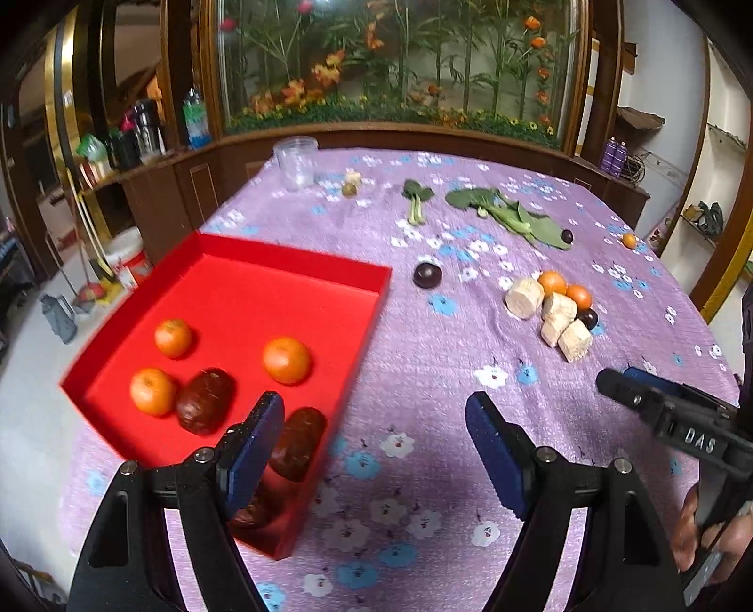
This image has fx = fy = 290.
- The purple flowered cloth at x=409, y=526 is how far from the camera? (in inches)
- 5.5 in
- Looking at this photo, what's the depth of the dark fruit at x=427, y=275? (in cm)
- 27.6 cm
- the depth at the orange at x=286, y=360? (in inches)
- 7.4 in
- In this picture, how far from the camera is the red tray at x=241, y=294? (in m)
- 0.264 m
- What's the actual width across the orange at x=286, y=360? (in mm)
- 34 mm
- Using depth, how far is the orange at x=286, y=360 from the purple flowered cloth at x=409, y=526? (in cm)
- 13.4 cm
